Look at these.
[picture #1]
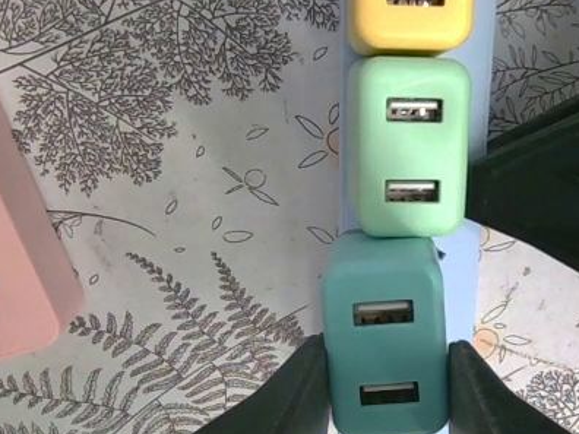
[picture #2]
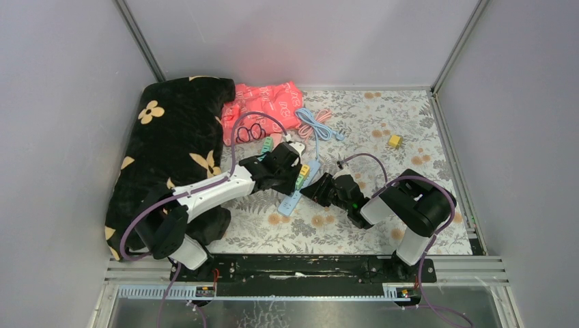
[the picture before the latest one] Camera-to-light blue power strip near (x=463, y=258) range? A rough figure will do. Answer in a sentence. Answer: The estimated depth of the light blue power strip near (x=463, y=258) from the camera is 19 centimeters.
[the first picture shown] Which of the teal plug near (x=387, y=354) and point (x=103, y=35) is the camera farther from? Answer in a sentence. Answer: Given the teal plug near (x=387, y=354) and point (x=103, y=35), the farther one from the lens is point (x=103, y=35).
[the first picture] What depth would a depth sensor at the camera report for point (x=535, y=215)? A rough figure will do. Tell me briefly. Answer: The picture puts point (x=535, y=215) at a depth of 17 centimeters.
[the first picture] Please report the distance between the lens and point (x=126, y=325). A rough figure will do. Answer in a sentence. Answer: Seen from the camera, point (x=126, y=325) lies at a depth of 23 centimeters.
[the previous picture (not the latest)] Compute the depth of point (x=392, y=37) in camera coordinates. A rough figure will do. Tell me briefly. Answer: Measured from the camera, point (x=392, y=37) is 14 centimeters away.
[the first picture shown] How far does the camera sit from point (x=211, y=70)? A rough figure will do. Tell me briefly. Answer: The distance from the camera to point (x=211, y=70) is 21 centimeters.
